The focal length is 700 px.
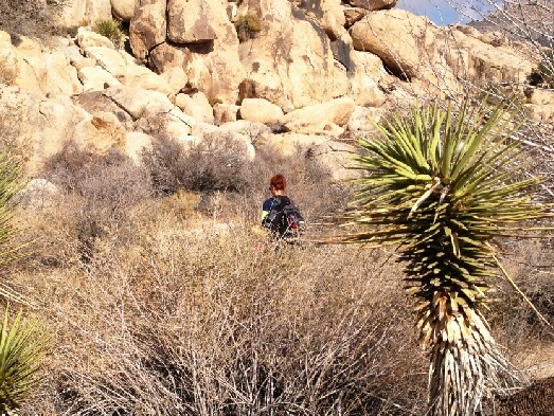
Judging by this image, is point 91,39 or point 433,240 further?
point 91,39

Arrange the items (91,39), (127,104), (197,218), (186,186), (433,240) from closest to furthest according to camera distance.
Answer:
(433,240)
(197,218)
(186,186)
(127,104)
(91,39)

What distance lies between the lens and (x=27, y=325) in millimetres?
4531

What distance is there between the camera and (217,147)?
19.4 metres

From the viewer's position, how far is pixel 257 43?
29.5m

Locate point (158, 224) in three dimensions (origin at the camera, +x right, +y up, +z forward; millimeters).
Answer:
(-1525, -222, 8940)

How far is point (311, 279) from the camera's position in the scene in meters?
5.84

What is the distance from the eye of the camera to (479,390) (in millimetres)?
2997

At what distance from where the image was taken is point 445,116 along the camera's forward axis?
3444 mm

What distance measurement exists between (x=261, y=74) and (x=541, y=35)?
23990 mm

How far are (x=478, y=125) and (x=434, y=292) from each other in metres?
0.80

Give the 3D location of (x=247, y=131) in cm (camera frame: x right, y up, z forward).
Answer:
(-100, 246, 2333)

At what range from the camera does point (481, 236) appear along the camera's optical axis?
9.78 feet

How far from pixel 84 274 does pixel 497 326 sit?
4770 mm

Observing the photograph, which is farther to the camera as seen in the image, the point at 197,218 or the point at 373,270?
the point at 197,218

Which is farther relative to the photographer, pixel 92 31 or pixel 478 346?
pixel 92 31

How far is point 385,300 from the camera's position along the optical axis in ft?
18.9

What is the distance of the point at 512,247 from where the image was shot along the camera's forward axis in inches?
430

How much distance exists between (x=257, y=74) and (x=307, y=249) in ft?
72.1

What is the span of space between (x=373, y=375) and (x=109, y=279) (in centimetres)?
269

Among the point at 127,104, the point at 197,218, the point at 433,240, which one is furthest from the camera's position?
the point at 127,104

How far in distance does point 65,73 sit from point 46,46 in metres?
2.32

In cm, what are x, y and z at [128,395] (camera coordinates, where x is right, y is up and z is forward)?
(-113, -143, 520)
